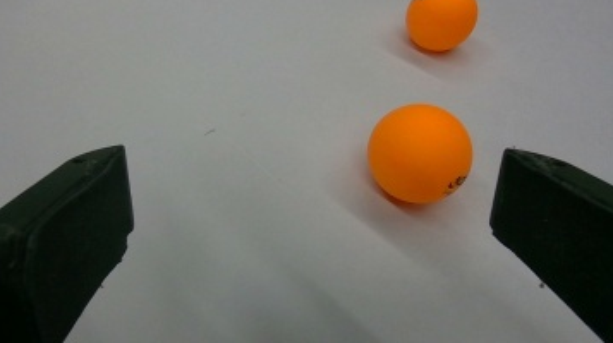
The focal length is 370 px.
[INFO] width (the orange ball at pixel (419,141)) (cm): 3.7
